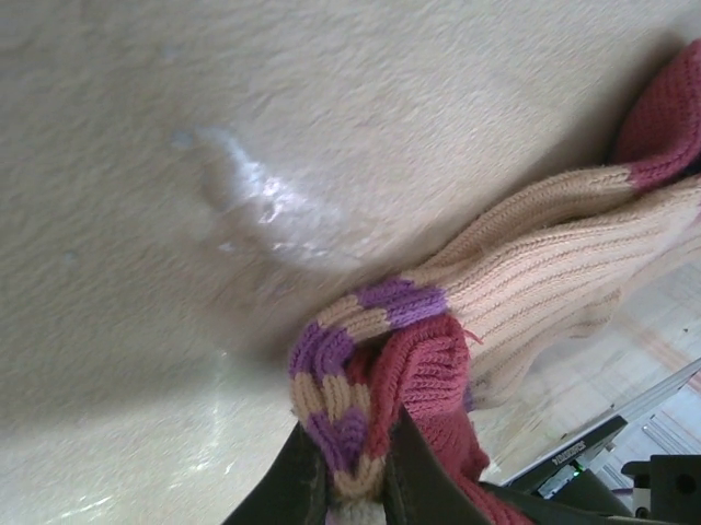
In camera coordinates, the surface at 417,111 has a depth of 69 millimetres.
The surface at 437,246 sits 94 millimetres from the camera.
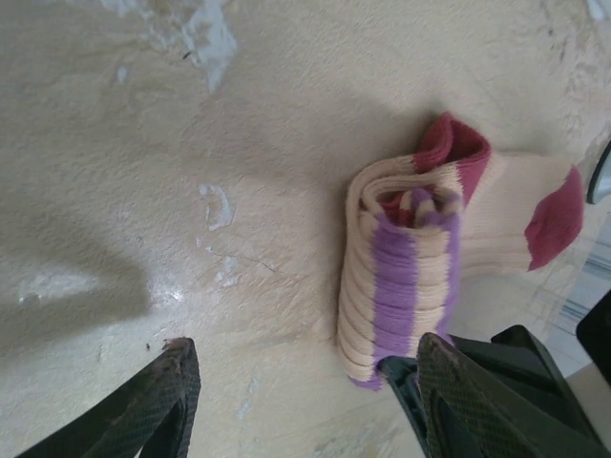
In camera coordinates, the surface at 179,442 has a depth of 82 millimetres.
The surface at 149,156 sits 89 millimetres from the camera.
